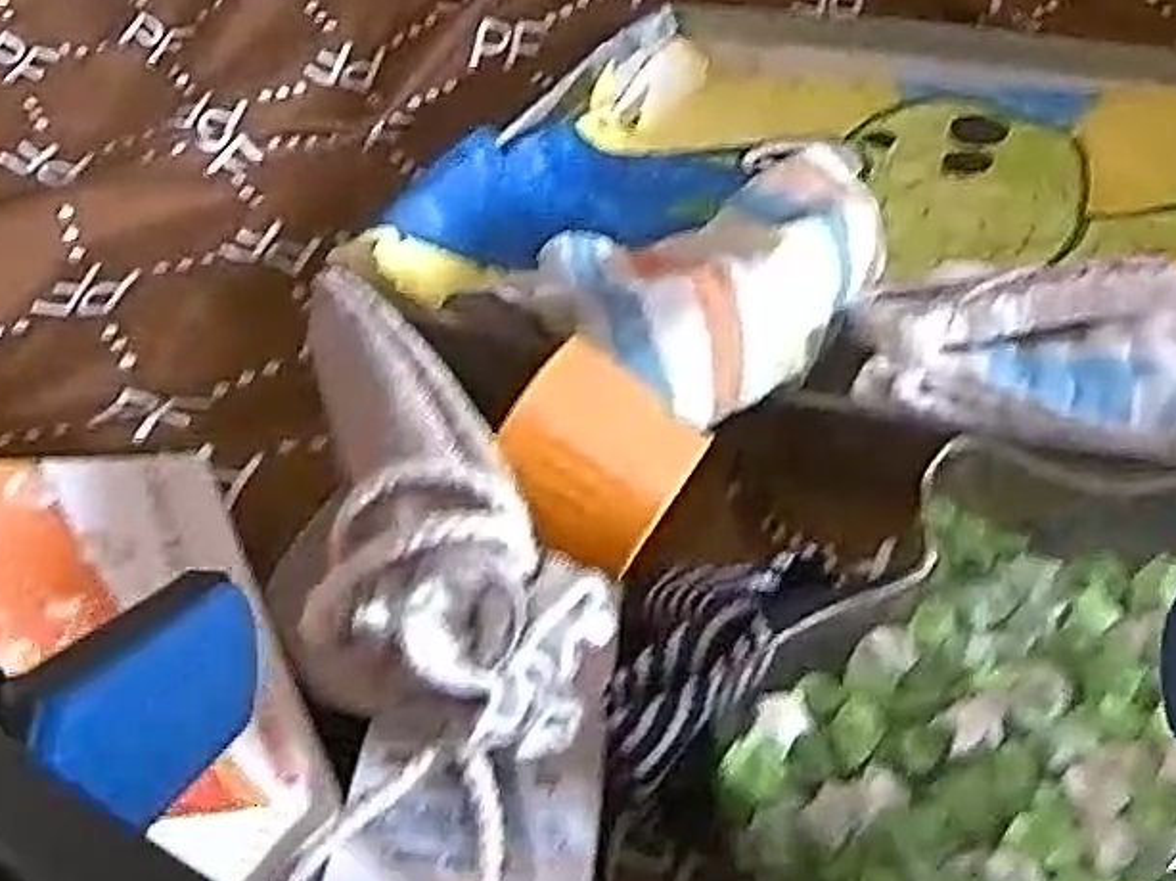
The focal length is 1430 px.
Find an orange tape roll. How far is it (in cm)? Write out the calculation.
Position in the image: (598, 466)
Edges: (516, 400), (665, 518)
Size in pixels = √((665 − 516)² + (518 − 400)²) = 190 px
Physical size ≈ 4.0 cm
Depth = focal length × physical size ÷ size in pixels = 1430 × 4.0 ÷ 190 = 30.1 cm
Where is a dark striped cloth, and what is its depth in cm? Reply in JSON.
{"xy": [694, 638], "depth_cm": 28.5}
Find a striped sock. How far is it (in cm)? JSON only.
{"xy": [732, 311], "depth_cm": 37.4}
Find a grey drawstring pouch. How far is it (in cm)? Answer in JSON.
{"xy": [416, 447], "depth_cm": 28.6}
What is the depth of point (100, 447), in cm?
40.8
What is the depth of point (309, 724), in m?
0.277
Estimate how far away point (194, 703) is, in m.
0.111
